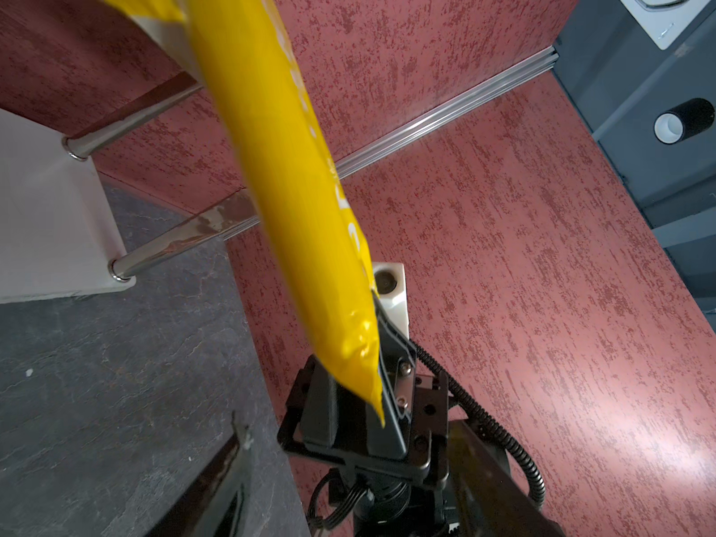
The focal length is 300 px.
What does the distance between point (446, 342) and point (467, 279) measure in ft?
0.485

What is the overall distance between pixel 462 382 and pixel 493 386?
0.067 metres

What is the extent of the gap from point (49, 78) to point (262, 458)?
645 mm

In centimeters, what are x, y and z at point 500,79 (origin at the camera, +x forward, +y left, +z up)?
(75.2, -35.2, 43.5)

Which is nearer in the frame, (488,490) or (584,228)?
(488,490)

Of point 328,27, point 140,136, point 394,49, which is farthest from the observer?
point 394,49

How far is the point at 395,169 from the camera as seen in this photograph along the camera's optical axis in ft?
2.624

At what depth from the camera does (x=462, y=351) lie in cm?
71.7

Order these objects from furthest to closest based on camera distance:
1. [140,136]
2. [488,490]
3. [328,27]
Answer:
[140,136] > [328,27] > [488,490]

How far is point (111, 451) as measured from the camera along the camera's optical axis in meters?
0.348

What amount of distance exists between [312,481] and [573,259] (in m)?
0.784

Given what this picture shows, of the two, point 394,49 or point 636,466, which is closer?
point 394,49

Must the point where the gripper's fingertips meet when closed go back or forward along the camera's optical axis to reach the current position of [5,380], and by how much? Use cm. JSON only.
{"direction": "forward", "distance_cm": 19.0}

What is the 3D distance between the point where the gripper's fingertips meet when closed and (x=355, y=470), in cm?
8.8

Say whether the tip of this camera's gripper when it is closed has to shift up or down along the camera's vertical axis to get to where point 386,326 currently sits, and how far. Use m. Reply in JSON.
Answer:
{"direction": "up", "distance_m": 0.022}

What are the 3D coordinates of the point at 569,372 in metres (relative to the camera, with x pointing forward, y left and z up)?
(0.676, -0.465, -0.213)

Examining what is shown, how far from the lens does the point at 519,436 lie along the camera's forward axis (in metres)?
0.677

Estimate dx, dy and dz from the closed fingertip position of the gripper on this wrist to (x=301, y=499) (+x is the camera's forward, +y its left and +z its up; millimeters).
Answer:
(633, 134, -470)

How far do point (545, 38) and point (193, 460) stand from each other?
1.039 metres

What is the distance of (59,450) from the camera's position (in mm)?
303

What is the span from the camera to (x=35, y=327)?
32.3 centimetres

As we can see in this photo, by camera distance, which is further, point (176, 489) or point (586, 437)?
point (586, 437)

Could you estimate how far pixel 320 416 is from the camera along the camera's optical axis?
15.8 cm

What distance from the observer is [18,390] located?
29.1 cm

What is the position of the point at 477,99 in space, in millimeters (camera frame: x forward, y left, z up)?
(767, -300, 398)

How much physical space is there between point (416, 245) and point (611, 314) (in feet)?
1.452

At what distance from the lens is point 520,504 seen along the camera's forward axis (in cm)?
6.4
